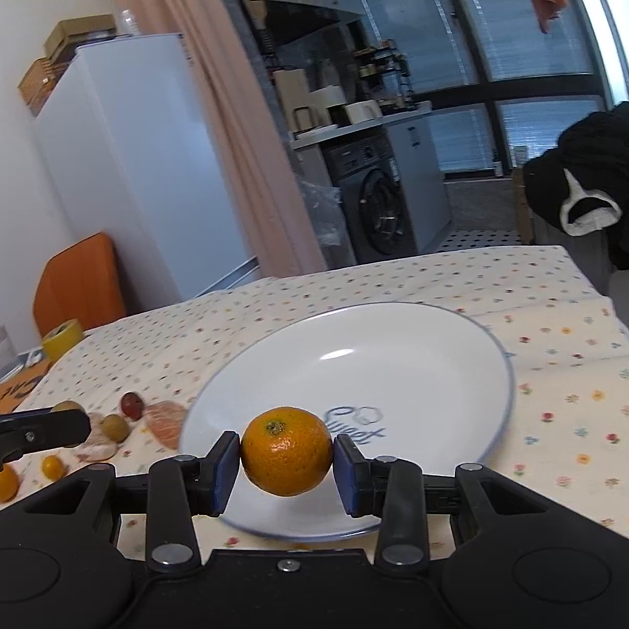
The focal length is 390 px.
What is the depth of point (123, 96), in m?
0.872
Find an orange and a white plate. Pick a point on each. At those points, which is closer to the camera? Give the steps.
Orange: at (287, 447), depth ≈ 12.9 cm
White plate: at (415, 381), depth ≈ 25.7 cm
Compare the depths: 12.9 < 25.7
Closer: orange
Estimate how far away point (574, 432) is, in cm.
17.8
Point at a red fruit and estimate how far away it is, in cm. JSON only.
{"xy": [132, 407], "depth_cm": 34.9}
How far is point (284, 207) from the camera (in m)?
1.275
